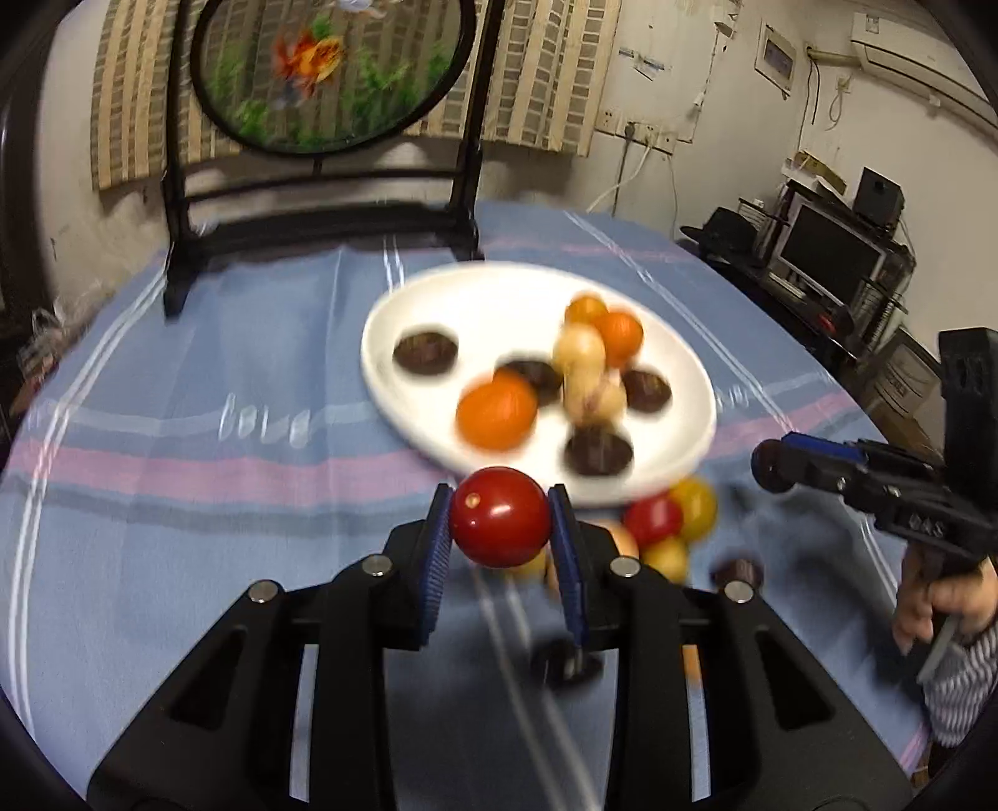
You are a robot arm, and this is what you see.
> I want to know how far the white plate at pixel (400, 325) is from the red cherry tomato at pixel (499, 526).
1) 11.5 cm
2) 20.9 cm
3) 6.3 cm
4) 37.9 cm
2
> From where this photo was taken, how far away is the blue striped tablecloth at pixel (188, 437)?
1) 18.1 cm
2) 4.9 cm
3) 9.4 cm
1
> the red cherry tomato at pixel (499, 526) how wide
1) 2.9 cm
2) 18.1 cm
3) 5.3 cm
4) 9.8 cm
1
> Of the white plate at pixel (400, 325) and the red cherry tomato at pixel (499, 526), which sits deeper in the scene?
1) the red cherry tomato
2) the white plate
2
